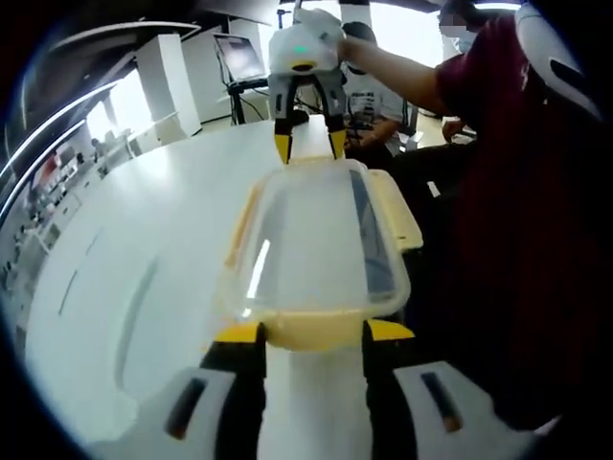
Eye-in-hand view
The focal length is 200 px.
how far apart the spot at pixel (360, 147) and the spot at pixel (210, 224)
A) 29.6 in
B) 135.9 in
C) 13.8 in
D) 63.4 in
A)
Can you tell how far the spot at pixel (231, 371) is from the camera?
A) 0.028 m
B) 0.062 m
B)
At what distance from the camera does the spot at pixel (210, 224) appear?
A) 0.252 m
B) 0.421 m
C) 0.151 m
A)
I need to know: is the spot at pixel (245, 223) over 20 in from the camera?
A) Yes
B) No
B)
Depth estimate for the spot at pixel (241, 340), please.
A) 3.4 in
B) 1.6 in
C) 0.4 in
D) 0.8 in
A)
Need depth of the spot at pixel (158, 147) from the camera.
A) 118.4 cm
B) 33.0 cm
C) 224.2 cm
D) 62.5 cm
C)
